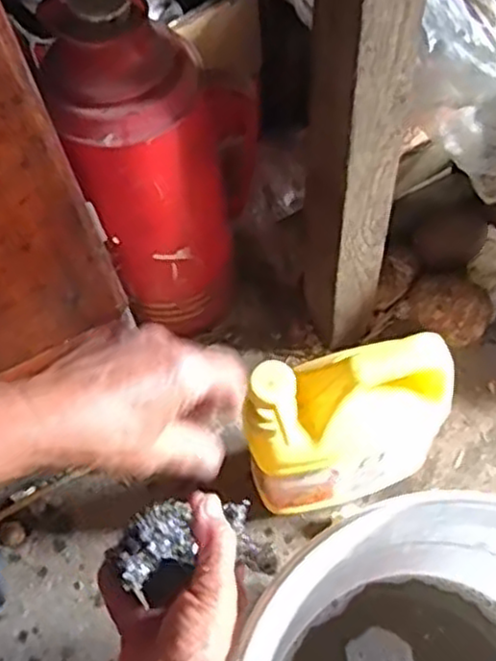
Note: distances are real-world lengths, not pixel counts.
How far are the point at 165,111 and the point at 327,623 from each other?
15.54 inches

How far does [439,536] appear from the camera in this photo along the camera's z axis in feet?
1.543

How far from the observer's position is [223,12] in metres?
0.607

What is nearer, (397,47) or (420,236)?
(397,47)

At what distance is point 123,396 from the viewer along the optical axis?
1.099 feet

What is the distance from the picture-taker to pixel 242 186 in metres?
0.633

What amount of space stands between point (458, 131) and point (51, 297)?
389 millimetres

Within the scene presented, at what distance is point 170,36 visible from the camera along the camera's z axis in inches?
19.88

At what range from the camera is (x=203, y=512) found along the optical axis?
1.351ft

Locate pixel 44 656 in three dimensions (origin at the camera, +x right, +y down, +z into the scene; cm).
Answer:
(-16.9, 27.1, 62.2)

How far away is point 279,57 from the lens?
2.428 feet

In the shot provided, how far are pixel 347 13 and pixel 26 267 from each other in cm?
25.2

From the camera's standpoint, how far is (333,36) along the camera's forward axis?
1.495 ft

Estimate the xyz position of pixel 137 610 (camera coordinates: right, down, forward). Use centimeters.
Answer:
(-6.3, 16.2, 42.8)

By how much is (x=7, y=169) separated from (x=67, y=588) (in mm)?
403

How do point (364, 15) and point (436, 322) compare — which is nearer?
point (364, 15)

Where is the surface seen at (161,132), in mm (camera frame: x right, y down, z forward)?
(-59, -136, 494)

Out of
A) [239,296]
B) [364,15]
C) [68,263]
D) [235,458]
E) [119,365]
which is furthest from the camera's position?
[239,296]

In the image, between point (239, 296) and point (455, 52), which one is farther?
point (239, 296)

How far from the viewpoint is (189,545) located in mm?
401

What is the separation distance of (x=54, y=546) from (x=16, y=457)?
38.1 centimetres

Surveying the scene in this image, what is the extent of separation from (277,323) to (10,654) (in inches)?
15.34

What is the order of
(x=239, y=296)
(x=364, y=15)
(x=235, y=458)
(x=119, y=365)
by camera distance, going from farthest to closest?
(x=239, y=296), (x=235, y=458), (x=364, y=15), (x=119, y=365)
